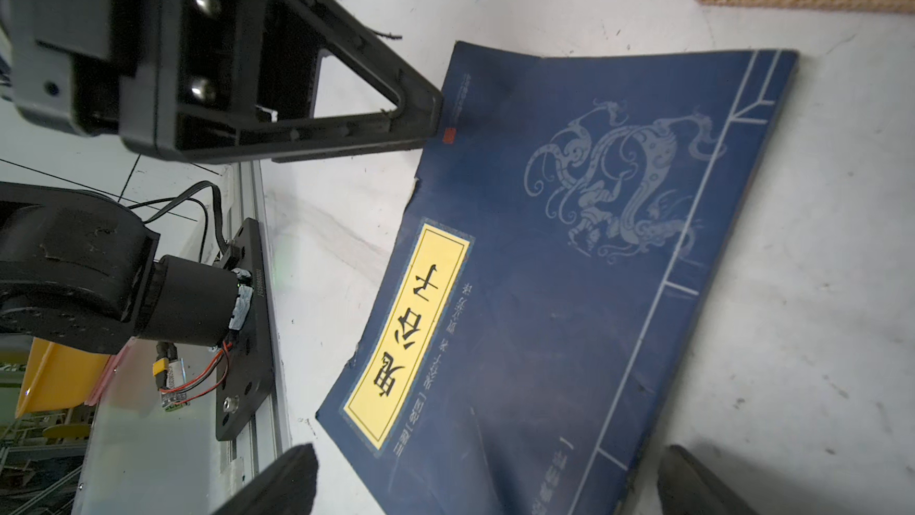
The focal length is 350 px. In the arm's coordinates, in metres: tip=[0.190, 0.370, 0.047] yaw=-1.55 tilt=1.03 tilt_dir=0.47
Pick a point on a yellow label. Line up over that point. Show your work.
Yellow label: pixel (376, 400)
Going straight down, the gripper lands at: (540, 458)
Error right in the image ≈ -0.089 m
Error up in the image ≈ 0.021 m
Image right, in the arm's axes = (cos(yaw), sin(yaw)) = (cos(-1.55), sin(-1.55)) = (0.021, -1.000)
Image up, in the arm's axes = (-sin(yaw), cos(yaw)) = (1.000, 0.021)
Move = error right × image right + error up × image up = -0.089 × (0.021, -1.000) + 0.021 × (1.000, 0.021) = (0.019, 0.089) m
New position = tip + move = (0.190, 0.370) + (0.019, 0.089) = (0.209, 0.459) m
Distance to move = √(0.019² + 0.089²) = 0.091 m
Lined up to begin with (within 0.02 m)? 0.091 ≥ 0.02, so no
